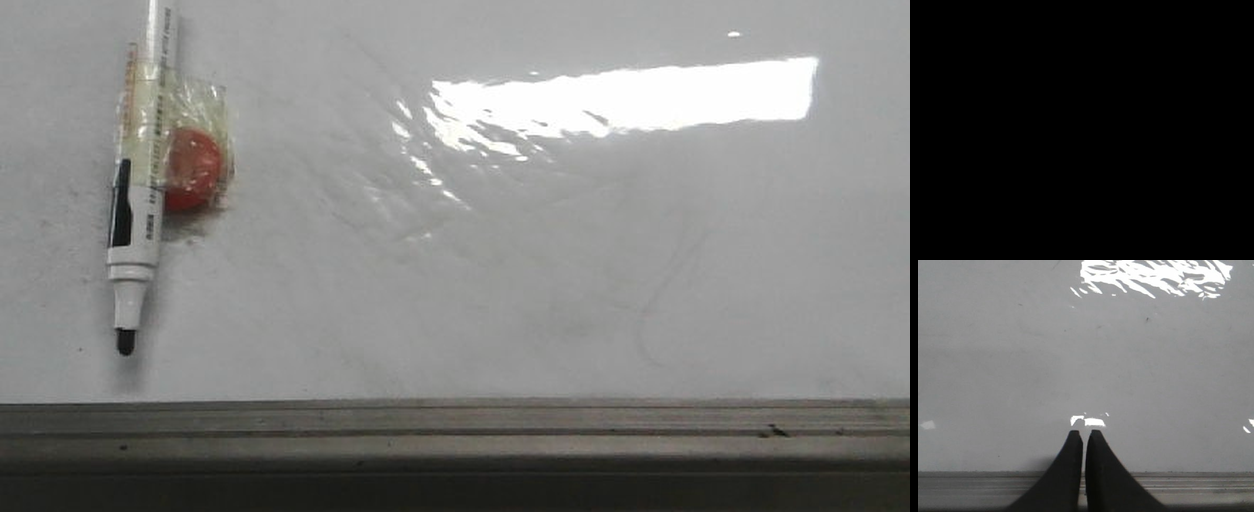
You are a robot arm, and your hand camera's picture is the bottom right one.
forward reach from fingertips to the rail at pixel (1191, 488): 1.8cm
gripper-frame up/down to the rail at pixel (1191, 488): down 4.0cm
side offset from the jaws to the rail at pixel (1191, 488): right 6.0cm
